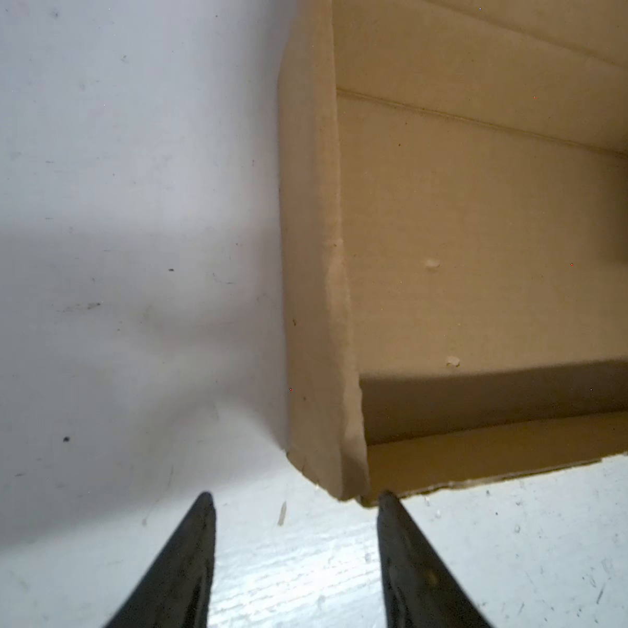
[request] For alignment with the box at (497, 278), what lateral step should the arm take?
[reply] right 11.4cm
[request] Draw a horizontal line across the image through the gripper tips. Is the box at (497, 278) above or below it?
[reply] above
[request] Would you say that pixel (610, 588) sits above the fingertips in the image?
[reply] no
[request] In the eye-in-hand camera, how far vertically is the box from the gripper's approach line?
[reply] up 1.4cm
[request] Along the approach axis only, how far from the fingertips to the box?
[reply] around 11.8cm
